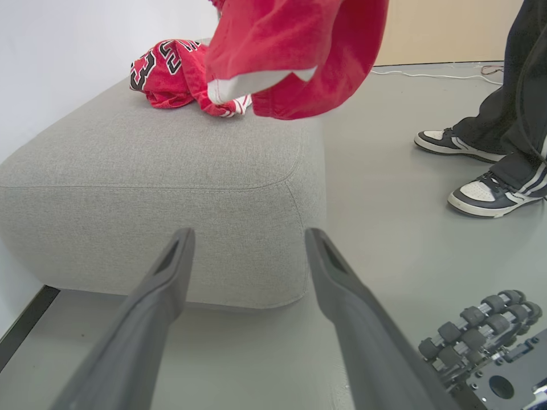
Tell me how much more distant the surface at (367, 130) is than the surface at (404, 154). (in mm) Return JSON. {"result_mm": 150}
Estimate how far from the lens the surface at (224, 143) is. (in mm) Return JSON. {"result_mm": 366}
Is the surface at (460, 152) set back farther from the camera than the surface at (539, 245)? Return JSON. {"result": true}
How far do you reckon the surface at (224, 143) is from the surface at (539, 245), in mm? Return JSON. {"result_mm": 738}
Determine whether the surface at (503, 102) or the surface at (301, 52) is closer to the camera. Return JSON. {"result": "surface at (301, 52)"}
